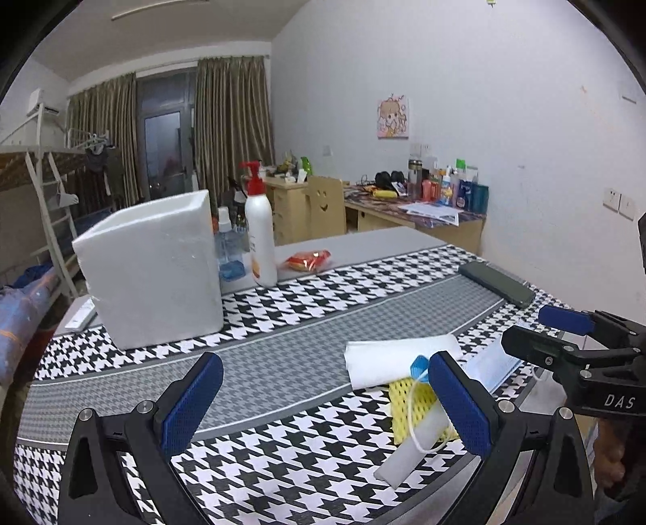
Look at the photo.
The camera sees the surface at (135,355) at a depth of 0.244 metres.
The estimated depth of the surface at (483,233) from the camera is 1.077 metres.
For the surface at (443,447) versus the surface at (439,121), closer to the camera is the surface at (443,447).
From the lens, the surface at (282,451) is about 0.165 metres away.
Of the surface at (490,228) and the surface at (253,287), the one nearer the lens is the surface at (253,287).
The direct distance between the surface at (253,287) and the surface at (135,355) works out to 0.221 metres.
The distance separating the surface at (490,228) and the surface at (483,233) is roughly 0.058 metres.
